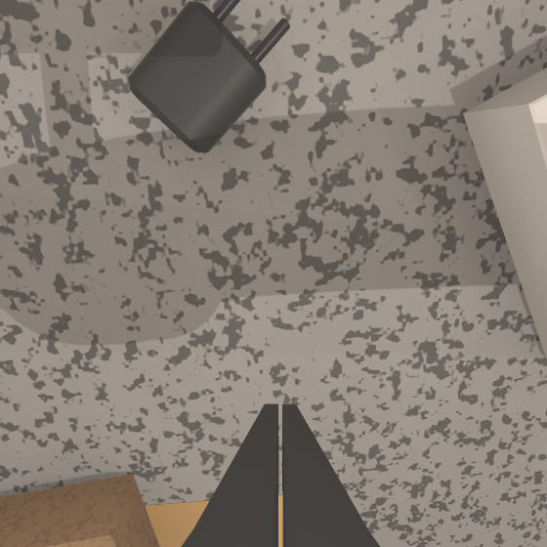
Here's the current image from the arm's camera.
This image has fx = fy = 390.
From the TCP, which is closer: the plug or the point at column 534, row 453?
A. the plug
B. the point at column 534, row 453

A

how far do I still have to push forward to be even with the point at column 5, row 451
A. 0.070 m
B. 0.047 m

A

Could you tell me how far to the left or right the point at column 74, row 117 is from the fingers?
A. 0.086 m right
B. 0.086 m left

B

